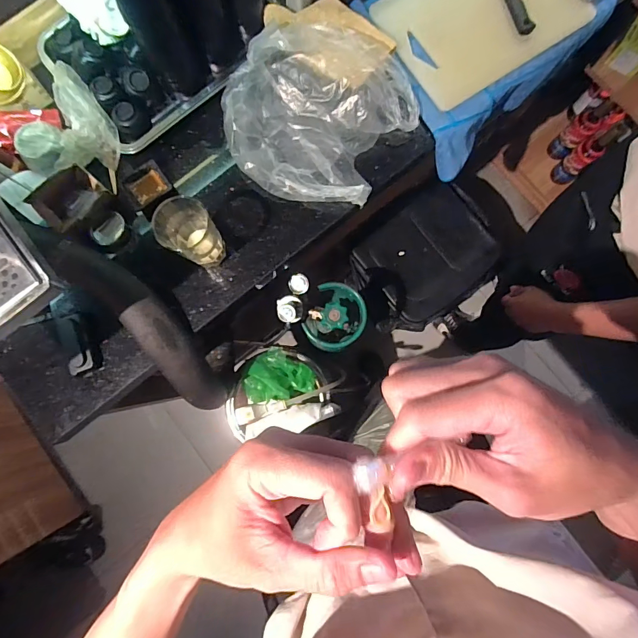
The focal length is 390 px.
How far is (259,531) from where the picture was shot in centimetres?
19.8

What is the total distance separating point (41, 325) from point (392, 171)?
0.68 m

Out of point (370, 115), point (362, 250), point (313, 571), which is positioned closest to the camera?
point (313, 571)

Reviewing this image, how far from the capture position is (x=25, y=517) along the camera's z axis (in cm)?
116.9

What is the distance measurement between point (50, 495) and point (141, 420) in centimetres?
34.6

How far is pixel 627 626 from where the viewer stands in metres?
0.19

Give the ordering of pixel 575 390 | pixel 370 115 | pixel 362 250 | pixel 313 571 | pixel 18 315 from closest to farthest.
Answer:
1. pixel 313 571
2. pixel 18 315
3. pixel 370 115
4. pixel 362 250
5. pixel 575 390

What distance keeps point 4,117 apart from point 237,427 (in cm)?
72.0

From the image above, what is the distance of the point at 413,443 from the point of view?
0.617ft

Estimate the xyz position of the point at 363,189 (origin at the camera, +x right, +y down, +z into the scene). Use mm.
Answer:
(73, -214, 649)

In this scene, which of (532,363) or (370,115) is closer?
(370,115)

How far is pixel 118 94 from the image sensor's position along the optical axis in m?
0.67

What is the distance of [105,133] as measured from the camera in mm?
663

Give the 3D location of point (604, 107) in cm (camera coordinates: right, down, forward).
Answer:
(86.2, -63.8, 118.7)

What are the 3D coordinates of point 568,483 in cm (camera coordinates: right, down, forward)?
(11.4, 7.6, 18.0)

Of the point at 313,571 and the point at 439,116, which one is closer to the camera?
the point at 313,571

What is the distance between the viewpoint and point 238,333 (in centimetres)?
138.2

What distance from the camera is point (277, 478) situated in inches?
7.36

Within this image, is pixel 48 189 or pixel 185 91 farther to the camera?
pixel 185 91

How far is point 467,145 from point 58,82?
714 millimetres

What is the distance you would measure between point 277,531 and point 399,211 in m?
0.95

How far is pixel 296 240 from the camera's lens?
2.294 ft

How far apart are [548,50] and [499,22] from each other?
0.10 m
